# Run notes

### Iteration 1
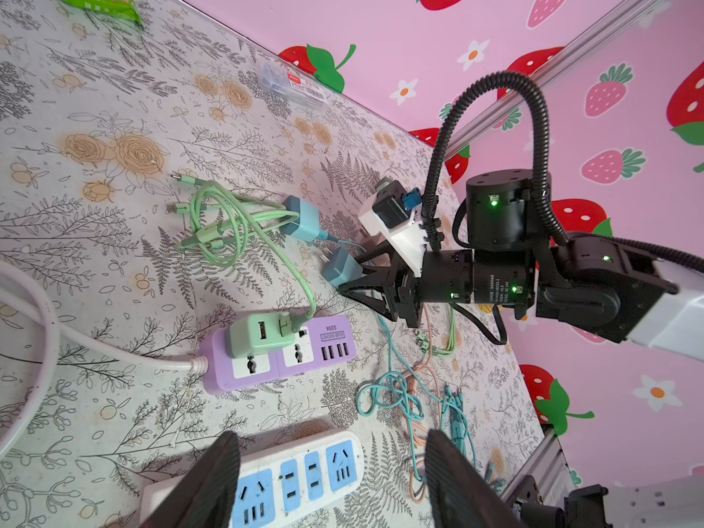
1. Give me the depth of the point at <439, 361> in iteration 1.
49.8 cm

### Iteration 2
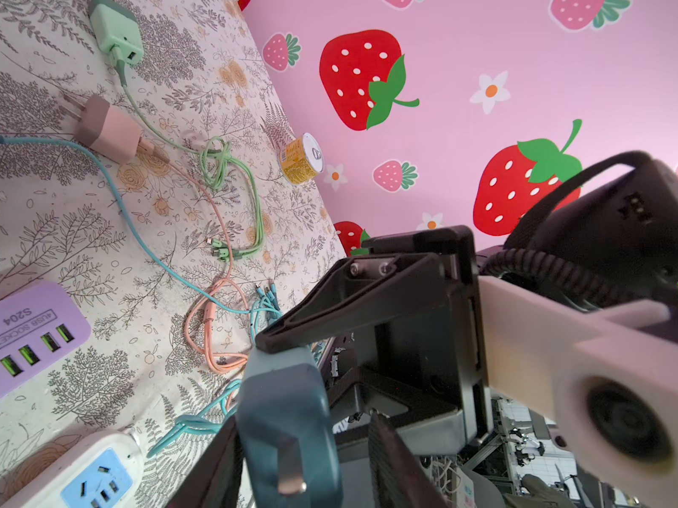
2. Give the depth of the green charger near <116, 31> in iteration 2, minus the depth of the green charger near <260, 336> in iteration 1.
7.1 cm
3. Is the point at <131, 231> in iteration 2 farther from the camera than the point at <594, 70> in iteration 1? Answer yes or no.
No

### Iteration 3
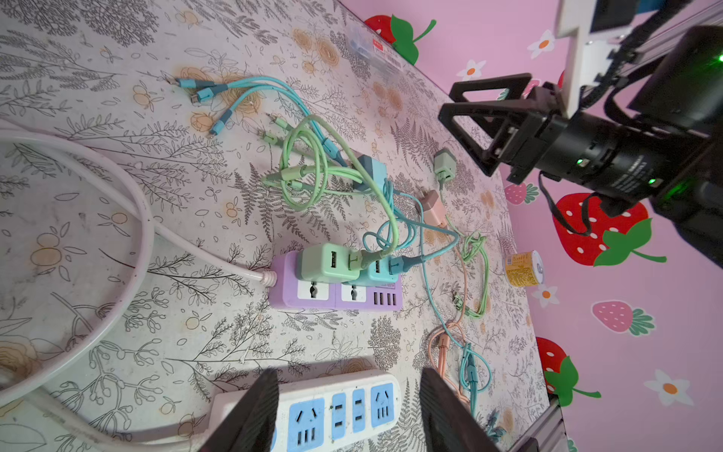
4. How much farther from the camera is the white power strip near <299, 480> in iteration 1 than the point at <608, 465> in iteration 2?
16.0 cm

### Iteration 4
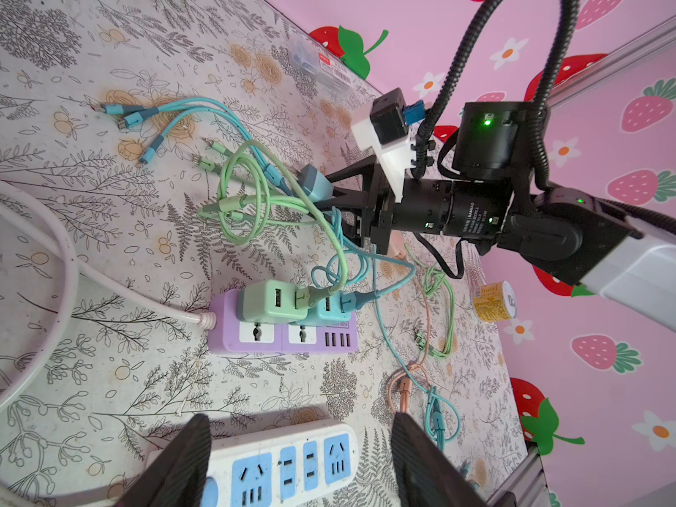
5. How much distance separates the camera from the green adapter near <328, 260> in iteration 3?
20.3 cm
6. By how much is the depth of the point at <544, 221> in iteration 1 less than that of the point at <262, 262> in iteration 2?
16.5 cm
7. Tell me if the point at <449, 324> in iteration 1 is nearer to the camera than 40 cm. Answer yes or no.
No
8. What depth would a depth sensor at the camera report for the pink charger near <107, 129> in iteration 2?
25.0 cm
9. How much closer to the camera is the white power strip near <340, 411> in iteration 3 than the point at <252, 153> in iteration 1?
14.5 cm
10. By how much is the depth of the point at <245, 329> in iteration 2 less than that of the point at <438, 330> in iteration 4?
15.1 cm
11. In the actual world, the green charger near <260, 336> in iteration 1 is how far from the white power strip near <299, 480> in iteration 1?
12.7 cm
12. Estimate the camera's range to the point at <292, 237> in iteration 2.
52.7 cm
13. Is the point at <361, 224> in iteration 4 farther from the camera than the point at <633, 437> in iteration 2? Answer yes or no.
Yes
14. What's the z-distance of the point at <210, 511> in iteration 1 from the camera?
6.8 cm
